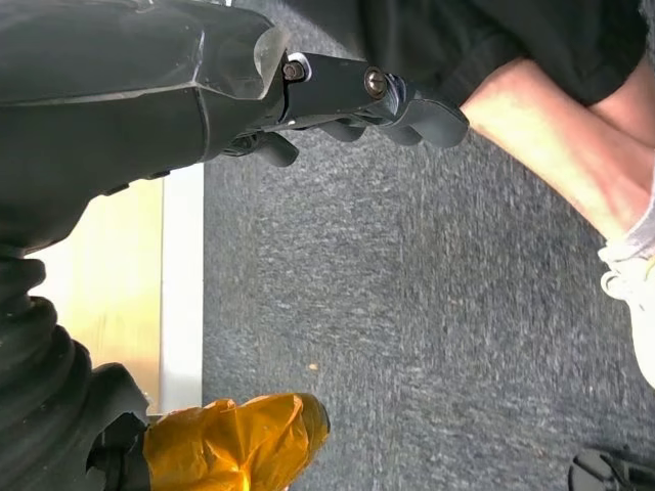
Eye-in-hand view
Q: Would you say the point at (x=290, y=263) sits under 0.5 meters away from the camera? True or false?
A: false
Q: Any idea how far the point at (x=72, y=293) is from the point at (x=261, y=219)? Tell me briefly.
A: Roughly 0.624 meters in a straight line.
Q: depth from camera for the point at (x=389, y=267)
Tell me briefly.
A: Maybe 0.803 meters.
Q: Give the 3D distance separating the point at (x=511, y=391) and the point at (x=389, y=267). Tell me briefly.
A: I'd say 0.294 meters.
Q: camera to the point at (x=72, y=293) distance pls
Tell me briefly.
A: I'd estimate 1.308 meters.
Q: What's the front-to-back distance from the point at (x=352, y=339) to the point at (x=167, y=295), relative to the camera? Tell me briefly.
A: Something like 0.592 meters.
